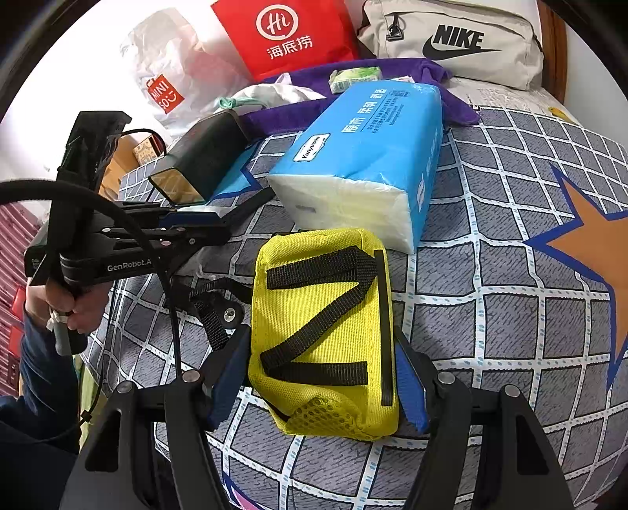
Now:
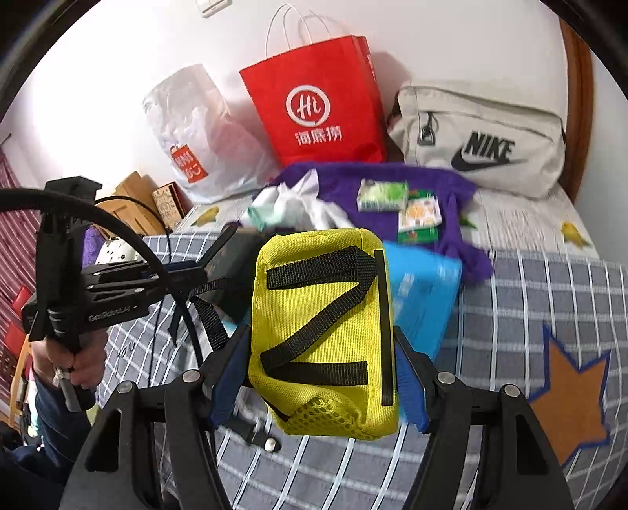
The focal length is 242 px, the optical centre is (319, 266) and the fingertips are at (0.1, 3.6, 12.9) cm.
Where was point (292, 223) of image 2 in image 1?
[262, 101]
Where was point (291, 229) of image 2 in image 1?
[262, 107]
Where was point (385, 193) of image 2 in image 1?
[356, 73]
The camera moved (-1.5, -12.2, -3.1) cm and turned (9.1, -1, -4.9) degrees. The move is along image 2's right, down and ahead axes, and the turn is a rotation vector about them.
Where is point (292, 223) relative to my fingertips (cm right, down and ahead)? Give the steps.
Same point in image 1: (262, 101)
Lens distortion: too large to triangulate
Estimated depth ≈ 32.8 cm
Right of the camera = (x - centre x) * depth / focal length = (292 - 319) * 32.8 / 242 = -3.7 cm
Down from the camera = (y - centre y) * depth / focal length = (223 - 266) * 32.8 / 242 = -5.8 cm
From the fingertips = (right, down, depth) - fingertips = (-3.7, -5.8, 32.8) - (0.1, 3.6, 12.9) = (-3.8, -9.4, 19.9) cm
Between the fingers? no
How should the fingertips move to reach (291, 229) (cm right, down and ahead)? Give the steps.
Same point in image 1: (262, 107)
Lens distortion: too large to triangulate
Estimated depth ≈ 32.8 cm
Right of the camera = (x - centre x) * depth / focal length = (291 - 319) * 32.8 / 242 = -3.8 cm
Down from the camera = (y - centre y) * depth / focal length = (229 - 266) * 32.8 / 242 = -5.0 cm
From the fingertips = (right, down, depth) - fingertips = (-3.8, -5.0, 32.8) - (0.1, 3.6, 12.9) = (-3.9, -8.6, 19.9) cm
Between the fingers? no
